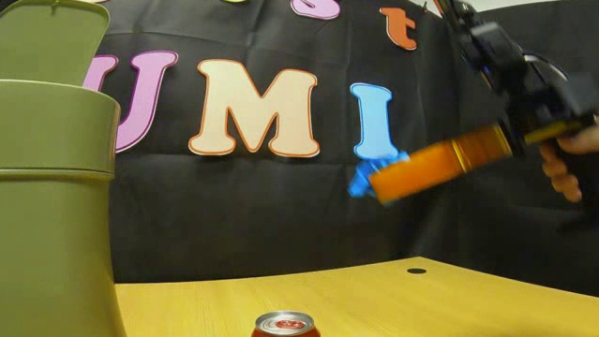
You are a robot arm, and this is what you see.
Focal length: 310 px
How far is the surface at (108, 141) from me, looking through this camera?
(A) 20cm
(B) 13cm
B
Roughly how far is the surface at (532, 40) from the surface at (511, 278) in the actual scene?
(A) 176cm
(B) 104cm
B
Estimate the camera's range to the surface at (116, 183).
(A) 19cm
(B) 60cm
(C) 34cm
B
depth from camera for the surface at (157, 106)
(A) 32cm
(B) 65cm
(C) 16cm
B
